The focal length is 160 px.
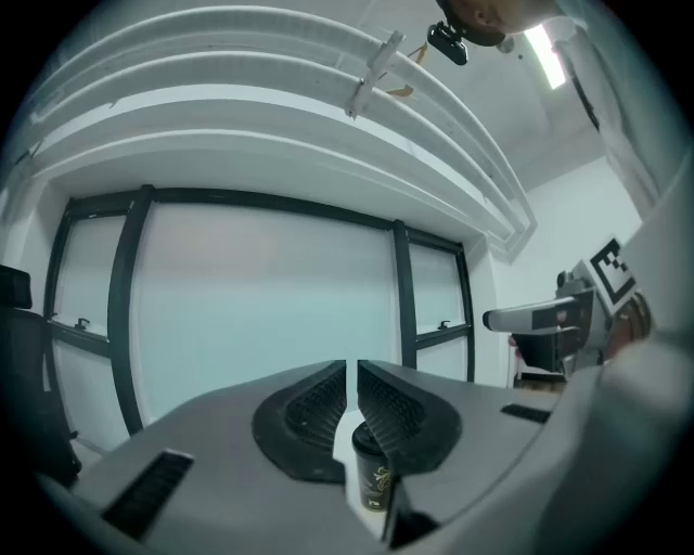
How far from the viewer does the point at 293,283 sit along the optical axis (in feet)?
2.733

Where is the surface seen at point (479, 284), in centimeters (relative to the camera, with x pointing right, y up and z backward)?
(125.2, -6.3, -134.4)

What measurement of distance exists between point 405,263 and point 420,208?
0.387 metres

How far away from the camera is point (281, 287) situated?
0.803m

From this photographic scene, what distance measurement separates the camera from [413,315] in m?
1.033

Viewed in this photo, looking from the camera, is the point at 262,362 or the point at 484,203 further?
the point at 484,203

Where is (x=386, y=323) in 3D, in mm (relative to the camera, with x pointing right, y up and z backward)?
(233, -294, -1019)

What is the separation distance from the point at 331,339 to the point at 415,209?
96.9 centimetres

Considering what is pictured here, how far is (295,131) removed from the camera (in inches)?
24.65

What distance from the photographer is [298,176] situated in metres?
0.704

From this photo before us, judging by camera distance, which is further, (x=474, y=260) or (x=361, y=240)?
(x=474, y=260)

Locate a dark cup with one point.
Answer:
[372,477]

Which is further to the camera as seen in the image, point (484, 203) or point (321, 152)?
point (484, 203)

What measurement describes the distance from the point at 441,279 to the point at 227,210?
1.665 m

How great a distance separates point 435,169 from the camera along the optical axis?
0.871 meters

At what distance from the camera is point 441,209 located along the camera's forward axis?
989 millimetres

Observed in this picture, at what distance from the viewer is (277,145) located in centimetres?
56.7

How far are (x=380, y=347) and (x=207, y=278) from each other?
103.3 cm
